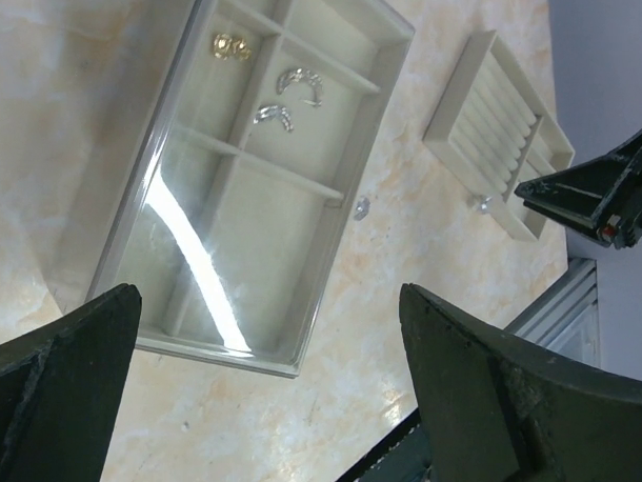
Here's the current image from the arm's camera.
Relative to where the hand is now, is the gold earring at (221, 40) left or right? left
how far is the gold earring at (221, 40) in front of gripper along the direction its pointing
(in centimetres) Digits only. 15.7
